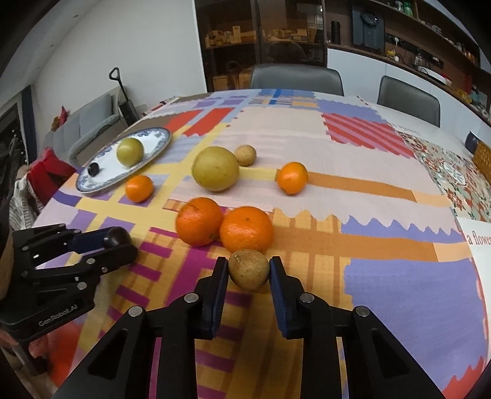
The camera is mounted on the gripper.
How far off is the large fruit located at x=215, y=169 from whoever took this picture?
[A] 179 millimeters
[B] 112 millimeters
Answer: A
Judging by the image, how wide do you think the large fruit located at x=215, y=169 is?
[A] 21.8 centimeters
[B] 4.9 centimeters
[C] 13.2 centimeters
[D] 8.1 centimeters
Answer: B
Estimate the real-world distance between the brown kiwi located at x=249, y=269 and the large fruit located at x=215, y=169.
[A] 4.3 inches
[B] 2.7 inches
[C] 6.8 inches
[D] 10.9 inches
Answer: A
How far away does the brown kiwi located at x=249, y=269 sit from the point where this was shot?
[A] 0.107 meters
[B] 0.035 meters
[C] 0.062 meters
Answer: A
